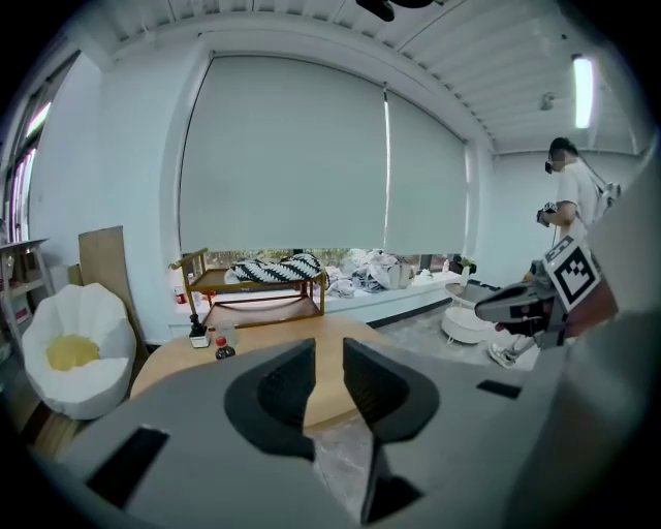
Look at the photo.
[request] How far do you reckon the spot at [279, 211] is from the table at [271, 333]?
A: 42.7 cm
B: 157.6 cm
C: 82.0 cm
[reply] C
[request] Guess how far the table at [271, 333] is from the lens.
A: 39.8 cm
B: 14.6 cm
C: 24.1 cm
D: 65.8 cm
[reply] D
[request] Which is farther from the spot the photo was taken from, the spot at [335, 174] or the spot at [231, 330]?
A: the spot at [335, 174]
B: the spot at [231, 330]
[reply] A
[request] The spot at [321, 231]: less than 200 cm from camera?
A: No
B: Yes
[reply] B
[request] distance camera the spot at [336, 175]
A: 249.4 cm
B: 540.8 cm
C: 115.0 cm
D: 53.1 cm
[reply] C
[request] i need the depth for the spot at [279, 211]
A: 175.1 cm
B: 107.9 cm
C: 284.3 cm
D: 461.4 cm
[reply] B
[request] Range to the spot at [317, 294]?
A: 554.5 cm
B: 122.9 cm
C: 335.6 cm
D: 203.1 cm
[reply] B
